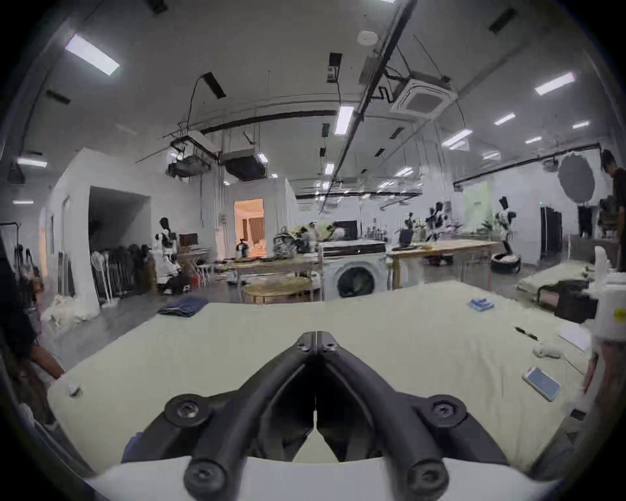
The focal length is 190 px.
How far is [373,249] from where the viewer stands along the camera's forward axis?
1.605 metres

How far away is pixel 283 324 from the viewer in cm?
81.8

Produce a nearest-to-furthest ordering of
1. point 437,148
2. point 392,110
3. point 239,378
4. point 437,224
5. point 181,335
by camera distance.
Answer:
point 239,378
point 181,335
point 392,110
point 437,224
point 437,148

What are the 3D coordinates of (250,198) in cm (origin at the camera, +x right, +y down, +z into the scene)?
(-227.3, -191.7, 631.9)

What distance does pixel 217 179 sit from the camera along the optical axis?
18.597 ft

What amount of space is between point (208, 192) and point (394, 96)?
238.36 inches

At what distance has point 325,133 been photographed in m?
6.764

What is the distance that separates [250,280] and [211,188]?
16.474 ft

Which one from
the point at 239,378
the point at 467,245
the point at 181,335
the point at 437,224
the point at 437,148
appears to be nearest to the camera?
the point at 239,378

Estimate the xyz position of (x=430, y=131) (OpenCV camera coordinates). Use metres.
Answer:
(4.593, -4.698, 5.342)

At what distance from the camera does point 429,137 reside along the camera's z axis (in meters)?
5.393

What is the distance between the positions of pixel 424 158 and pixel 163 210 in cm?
885.0

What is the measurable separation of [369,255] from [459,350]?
1202 mm

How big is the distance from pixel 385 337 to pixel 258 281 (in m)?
1.802

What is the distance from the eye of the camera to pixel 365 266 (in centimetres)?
161.7

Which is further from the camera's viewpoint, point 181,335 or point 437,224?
point 437,224

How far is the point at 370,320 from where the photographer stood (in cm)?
78.9

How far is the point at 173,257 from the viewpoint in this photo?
3.148 meters

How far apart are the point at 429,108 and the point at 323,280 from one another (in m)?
3.766

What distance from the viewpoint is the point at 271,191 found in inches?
249.20

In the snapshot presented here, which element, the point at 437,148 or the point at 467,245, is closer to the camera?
the point at 467,245

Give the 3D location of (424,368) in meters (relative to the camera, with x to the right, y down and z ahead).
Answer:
(0.329, 0.349, 0.418)
